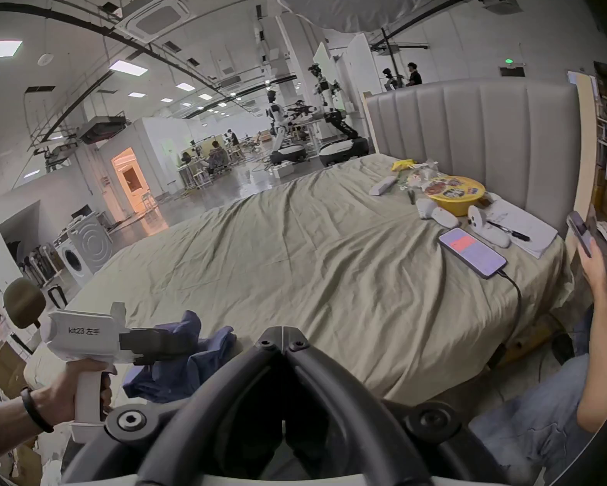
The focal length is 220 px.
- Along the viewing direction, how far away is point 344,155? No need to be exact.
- About 277 centimetres.
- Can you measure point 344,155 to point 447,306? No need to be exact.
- About 279 centimetres.
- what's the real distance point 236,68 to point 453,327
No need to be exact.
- About 899 centimetres.
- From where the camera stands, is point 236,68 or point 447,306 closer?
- Point 447,306.
